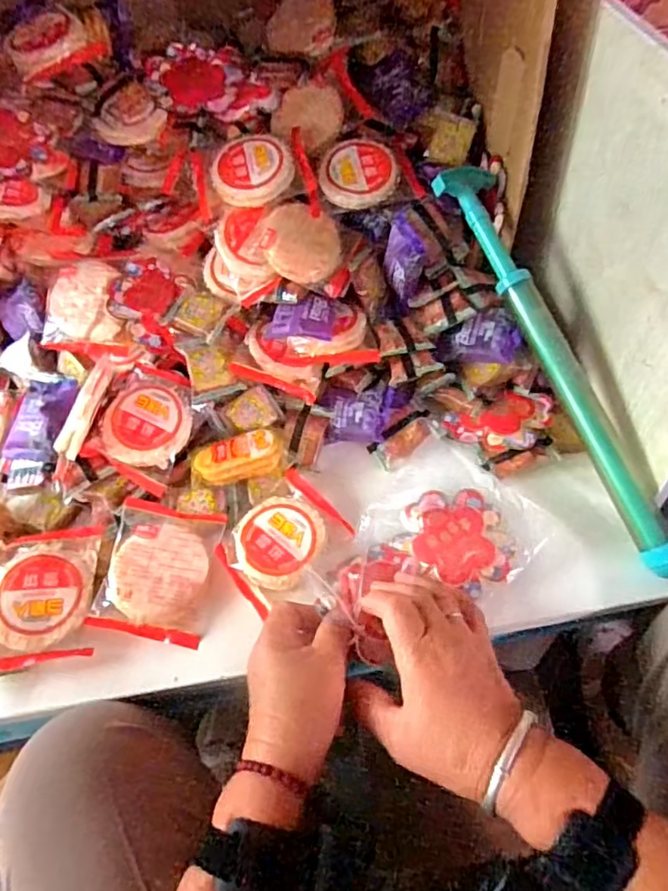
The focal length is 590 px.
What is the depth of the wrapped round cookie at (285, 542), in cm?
50.0
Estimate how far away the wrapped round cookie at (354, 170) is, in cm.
57.7
